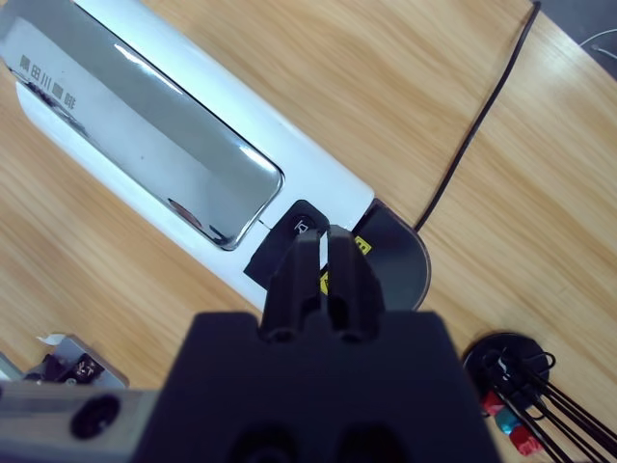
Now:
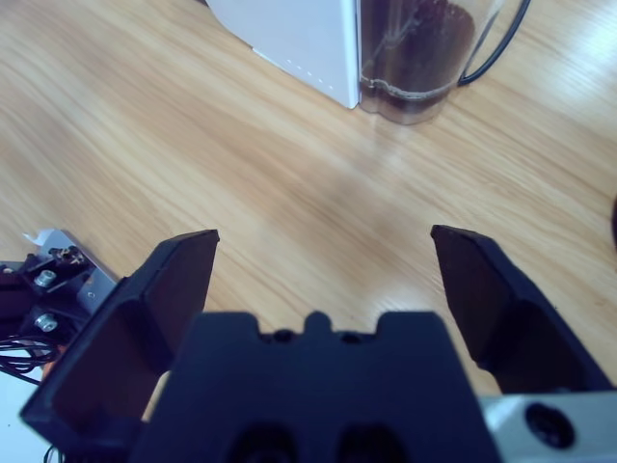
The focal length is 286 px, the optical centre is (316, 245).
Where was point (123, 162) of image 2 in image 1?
[117, 286]
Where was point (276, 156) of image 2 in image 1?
[243, 296]
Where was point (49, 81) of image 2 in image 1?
[32, 199]
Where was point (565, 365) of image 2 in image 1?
on the gripper
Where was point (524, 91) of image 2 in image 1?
hidden
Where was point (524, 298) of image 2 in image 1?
on the gripper
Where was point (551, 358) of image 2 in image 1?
on the gripper
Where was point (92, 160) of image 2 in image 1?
[88, 281]
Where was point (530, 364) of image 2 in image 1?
on the gripper
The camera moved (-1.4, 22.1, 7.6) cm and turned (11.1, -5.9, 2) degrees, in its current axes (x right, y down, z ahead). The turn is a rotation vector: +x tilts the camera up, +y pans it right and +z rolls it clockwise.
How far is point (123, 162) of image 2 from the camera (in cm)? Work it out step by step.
In image 1: (117, 286)
Lens distortion: small
With the camera's turn undone = (117, 286) rotated by (-11.1, 5.9, -2) degrees = (152, 347)
Disparity in y = 347 - 162 = 185 px
Pixels from centre = 347 - 245 = 102 px
Depth = (focal length * move down - pixels from centre * move ahead) / disparity = (286 * 22.1 - 102 * 7.6) / 185 = (6320.6 - 775.2) / 185 = 5545.4 / 185 = 30.0 cm
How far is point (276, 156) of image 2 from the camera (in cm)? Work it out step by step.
In image 1: (243, 296)
Lens distortion: small
With the camera's turn undone = (243, 296) rotated by (-11.1, 5.9, -2) degrees = (273, 356)
Disparity in y = 356 - 156 = 200 px
Pixels from centre = 356 - 245 = 111 px
Depth = (focal length * move down - pixels from centre * move ahead) / disparity = (286 * 22.1 - 111 * 7.6) / 200 = (6320.6 - 843.6) / 200 = 5477 / 200 = 27.4 cm
